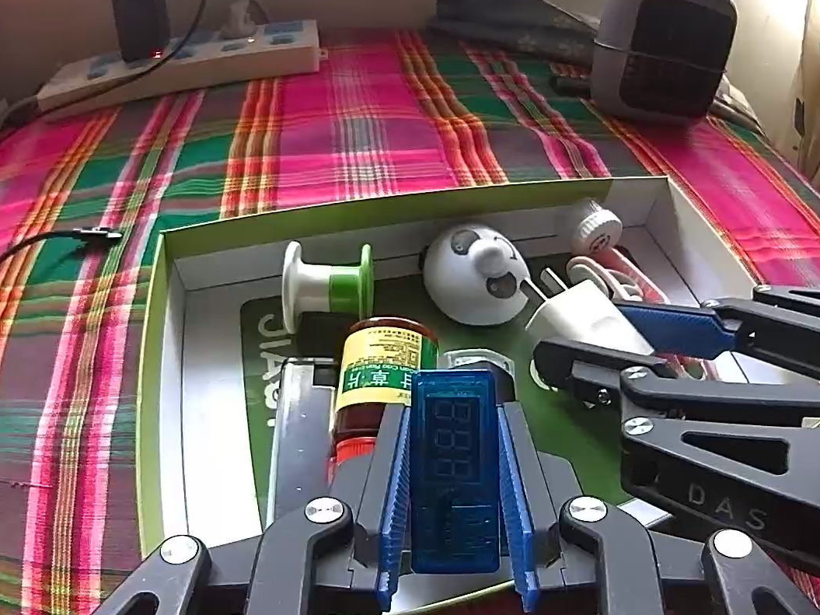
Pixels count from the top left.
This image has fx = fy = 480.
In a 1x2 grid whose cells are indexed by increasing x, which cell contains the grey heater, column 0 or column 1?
column 1

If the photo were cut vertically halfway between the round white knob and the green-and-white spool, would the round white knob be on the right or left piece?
right

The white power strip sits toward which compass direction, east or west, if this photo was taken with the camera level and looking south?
east

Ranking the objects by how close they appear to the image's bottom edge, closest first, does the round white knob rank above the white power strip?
yes

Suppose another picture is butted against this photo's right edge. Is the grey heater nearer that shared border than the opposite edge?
yes

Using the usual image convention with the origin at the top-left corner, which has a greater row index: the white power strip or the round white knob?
the round white knob

